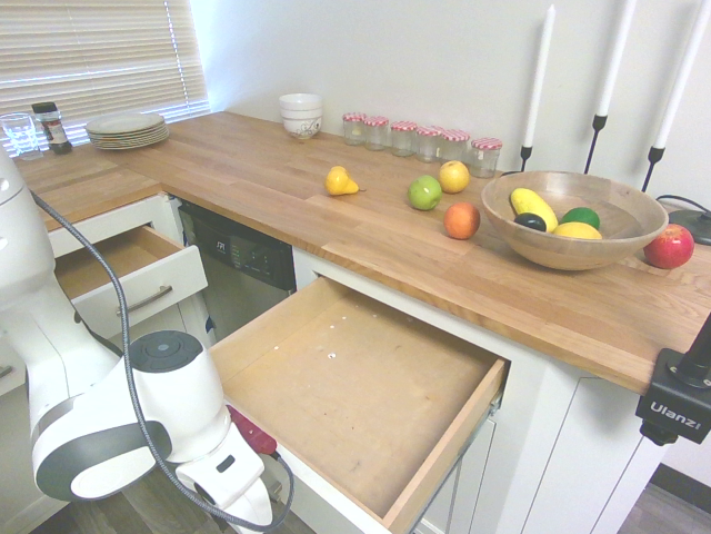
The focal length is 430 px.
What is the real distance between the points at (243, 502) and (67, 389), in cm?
22.1
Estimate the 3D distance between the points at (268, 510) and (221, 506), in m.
0.071
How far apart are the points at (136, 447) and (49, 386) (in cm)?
12.4
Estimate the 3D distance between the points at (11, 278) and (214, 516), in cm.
45.9
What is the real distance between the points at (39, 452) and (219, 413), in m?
0.164
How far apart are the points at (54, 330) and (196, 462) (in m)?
0.200
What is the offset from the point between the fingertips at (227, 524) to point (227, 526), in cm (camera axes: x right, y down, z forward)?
0.4, -0.6, -1.5
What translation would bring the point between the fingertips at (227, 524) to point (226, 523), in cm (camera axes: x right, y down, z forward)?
0.5, -1.5, -2.3
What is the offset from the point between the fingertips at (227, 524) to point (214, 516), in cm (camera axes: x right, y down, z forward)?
-0.9, -2.6, -2.5
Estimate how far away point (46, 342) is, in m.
0.422
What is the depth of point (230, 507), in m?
0.470
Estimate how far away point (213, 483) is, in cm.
46.4
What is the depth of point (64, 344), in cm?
44.2
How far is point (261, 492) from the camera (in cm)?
49.3
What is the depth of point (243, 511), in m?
0.476
